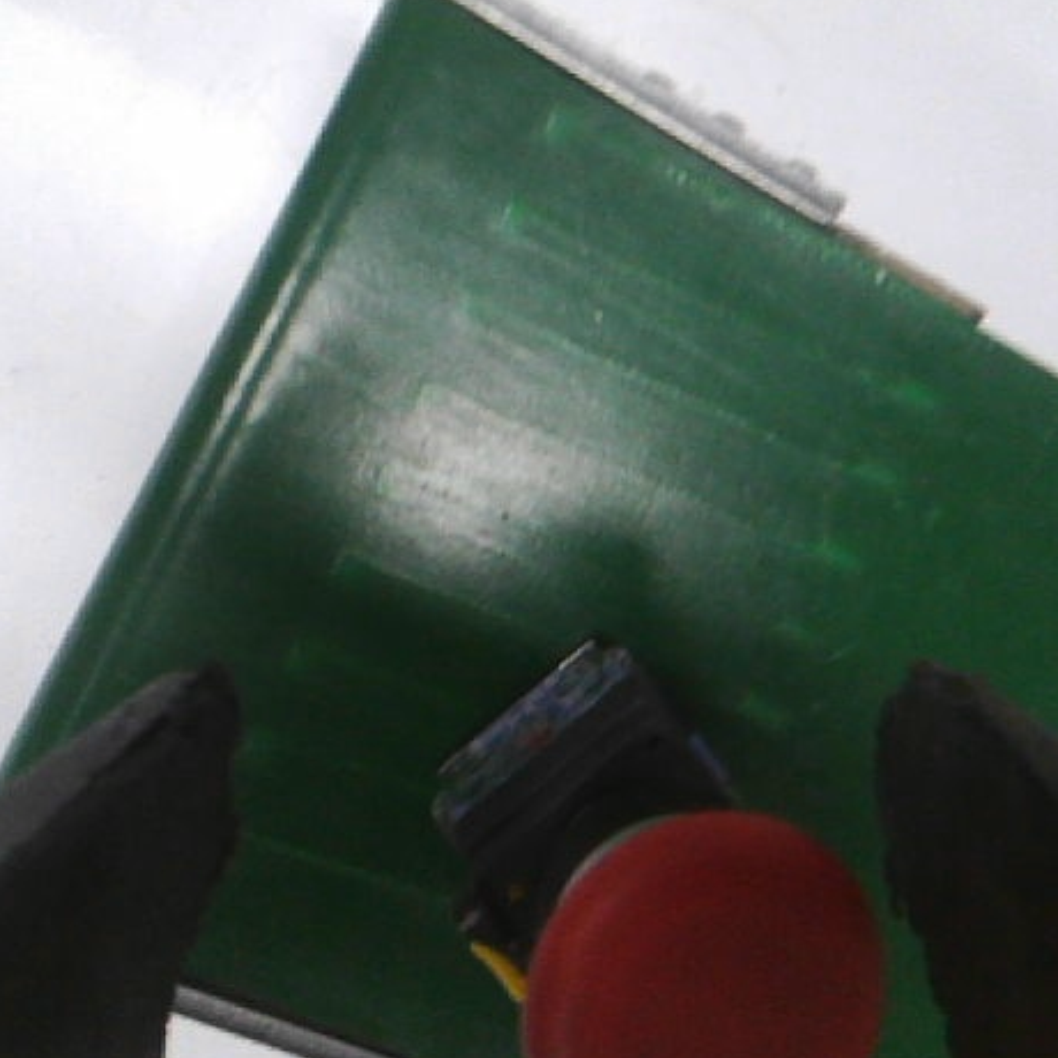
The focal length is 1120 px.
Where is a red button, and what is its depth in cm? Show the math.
Location: (711, 962)
Edges: (537, 951), (879, 951)
Apparent size = 879 - 537 = 342 px
Physical size: about 3.7 cm
Distance = focal length * physical size / apparent size = 1120 * 3.7 / 342 = 12.1 cm
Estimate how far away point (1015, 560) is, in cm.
19.9
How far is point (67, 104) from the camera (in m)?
0.224
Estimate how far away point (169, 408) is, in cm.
23.3
